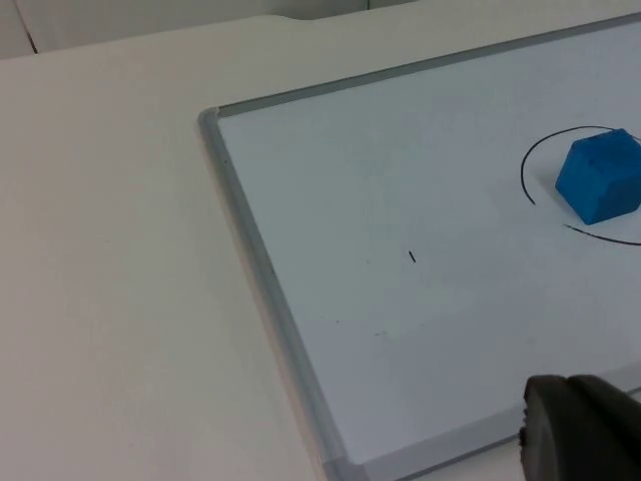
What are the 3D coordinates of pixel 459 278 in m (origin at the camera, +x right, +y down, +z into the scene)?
(0.103, 0.020, 0.470)

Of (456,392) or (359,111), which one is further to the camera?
(359,111)

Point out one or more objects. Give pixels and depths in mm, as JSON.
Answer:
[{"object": "blue cube", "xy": [601, 174], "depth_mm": 475}]

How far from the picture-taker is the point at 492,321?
0.445m

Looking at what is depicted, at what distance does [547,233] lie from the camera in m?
0.499

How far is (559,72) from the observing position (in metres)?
0.644

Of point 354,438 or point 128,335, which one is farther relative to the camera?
point 128,335

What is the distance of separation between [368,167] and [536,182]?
14.6cm

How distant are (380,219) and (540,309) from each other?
14.3 centimetres

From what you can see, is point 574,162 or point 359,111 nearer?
point 574,162

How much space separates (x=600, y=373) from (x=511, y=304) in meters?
0.074

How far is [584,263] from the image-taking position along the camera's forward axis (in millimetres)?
479

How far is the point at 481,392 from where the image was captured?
409mm

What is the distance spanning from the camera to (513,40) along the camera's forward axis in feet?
2.242

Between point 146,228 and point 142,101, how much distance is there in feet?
0.576

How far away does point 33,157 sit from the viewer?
1.849 feet

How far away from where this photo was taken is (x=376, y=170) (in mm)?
549

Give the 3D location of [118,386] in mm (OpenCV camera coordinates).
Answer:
(-138, 90, 415)
